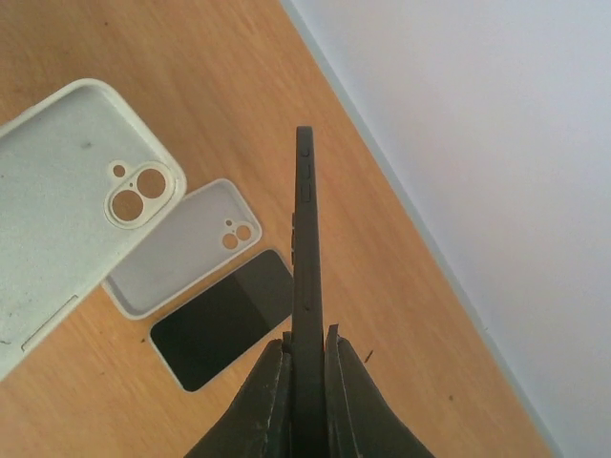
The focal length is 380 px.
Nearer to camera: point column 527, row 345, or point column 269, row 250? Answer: point column 269, row 250
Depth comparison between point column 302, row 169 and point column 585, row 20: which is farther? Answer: point column 585, row 20
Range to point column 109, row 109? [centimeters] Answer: approximately 18.4 centimetres
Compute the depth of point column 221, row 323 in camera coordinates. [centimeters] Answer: approximately 34.7 centimetres
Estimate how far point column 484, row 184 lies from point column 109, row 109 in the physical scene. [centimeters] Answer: approximately 40.9 centimetres
